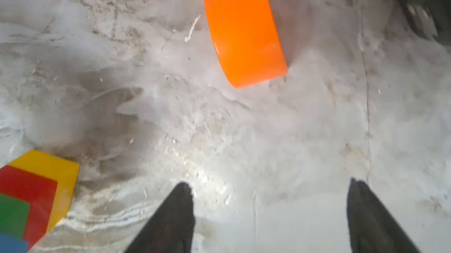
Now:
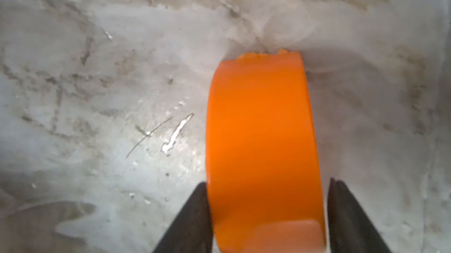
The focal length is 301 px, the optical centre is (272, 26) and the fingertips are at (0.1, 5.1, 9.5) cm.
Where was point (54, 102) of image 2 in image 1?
[112, 18]
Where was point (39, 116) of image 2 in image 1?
[103, 29]
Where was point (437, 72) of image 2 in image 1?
out of view
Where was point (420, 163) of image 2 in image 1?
[354, 26]
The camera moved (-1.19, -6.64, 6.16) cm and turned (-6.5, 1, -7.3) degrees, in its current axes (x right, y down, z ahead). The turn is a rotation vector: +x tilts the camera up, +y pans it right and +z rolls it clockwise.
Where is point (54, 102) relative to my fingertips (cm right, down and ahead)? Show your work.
In image 1: (112, 18)
Lens distortion: small
Corrected for the turn = (112, 18) rotated by (6.5, -1, 7.3) degrees = (108, -38)
Disparity in y = -38 − 102 = -140 px
Pixels from centre = -38 − 26 = -64 px
Depth = (focal length × move down − pixels from centre × move ahead) / disparity = (301 × (-6.64) − (-64) × 6.16) / (-140) = (-1998.64 − (-394.24)) / (-140) = -1604.4 / (-140) = 11.5 cm
Right of the camera ≈ -8.4 cm
Down from the camera ≈ 2.7 cm
From the fingertips = (right, down, depth) − fingertips = (-8.4, 2.7, 11.5) − (0.1, 5.1, 9.5) = (-8.5, -2.4, 2.0) cm
Is that point where the fingertips would close? no
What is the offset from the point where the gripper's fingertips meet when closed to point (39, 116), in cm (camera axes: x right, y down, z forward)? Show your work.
In image 1: (103, 29)
Lens distortion: small
Corrected for the turn = (103, 29) rotated by (6.5, -1, 7.3) degrees = (98, -28)
Disparity in y = -28 − 116 = -144 px
Pixels from centre = -28 − 26 = -54 px
Depth = (focal length × move down − pixels from centre × move ahead) / disparity = (301 × (-6.64) − (-54) × 6.16) / (-144) = (-1998.64 − (-332.64)) / (-144) = -1666 / (-144) = 11.6 cm
Right of the camera ≈ -9.0 cm
Down from the camera ≈ 3.2 cm
From the fingertips = (right, down, depth) − fingertips = (-9.0, 3.2, 11.6) − (0.1, 5.1, 9.5) = (-9.1, -1.9, 2.1) cm
Is that point where the fingertips would close? no
